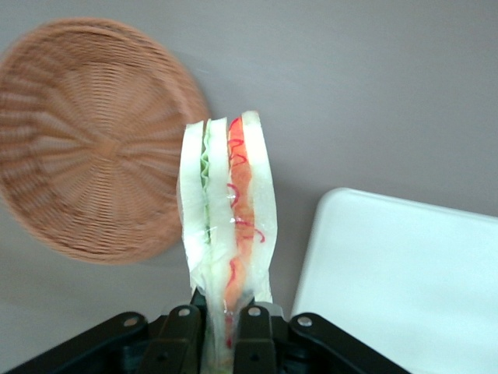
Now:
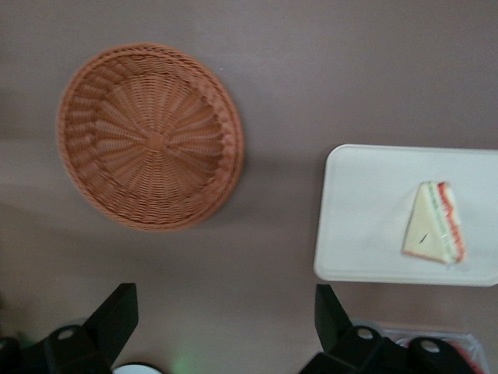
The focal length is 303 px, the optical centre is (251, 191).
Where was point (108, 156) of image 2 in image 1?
[47, 156]
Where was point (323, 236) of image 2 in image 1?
[304, 300]
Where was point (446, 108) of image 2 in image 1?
[481, 162]
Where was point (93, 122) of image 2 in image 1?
[34, 112]
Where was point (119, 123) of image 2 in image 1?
[67, 118]
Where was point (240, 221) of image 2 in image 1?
hidden
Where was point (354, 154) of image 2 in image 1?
[357, 203]
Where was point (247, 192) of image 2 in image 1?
hidden
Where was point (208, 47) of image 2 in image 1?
[192, 42]
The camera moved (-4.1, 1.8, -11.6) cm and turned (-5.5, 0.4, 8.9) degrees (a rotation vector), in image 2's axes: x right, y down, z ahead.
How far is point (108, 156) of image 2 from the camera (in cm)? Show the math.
Same point in image 1: (47, 156)
Lens distortion: small
With the camera's turn undone = (47, 156) rotated by (5.5, -0.4, -8.9) degrees = (36, 159)
Shift in x = 36 − 108 = -72 px
Pixels from centre = 36 − 251 = -215 px
Depth = (focal length × move right − pixels from centre × move ahead) ÷ shift = (303 × (-4.1) − (-215) × (-11.6)) ÷ (-72) = (-1242.3 − 2494) ÷ (-72) = -3736.3 ÷ (-72) = 51.9 cm
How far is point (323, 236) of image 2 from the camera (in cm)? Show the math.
Same point in image 1: (304, 300)
Lens distortion: small
With the camera's turn undone = (304, 300) rotated by (5.5, -0.4, -8.9) degrees = (314, 259)
Shift in y = 259 − 236 = 23 px
Pixels from centre = 259 − 191 = 68 px
Depth = (focal length × move down − pixels from centre × move ahead) ÷ shift = (303 × 1.8 − 68 × (-11.6)) ÷ 23 = (545.4 − (-788.8)) ÷ 23 = 1334.2 ÷ 23 = 58.0 cm
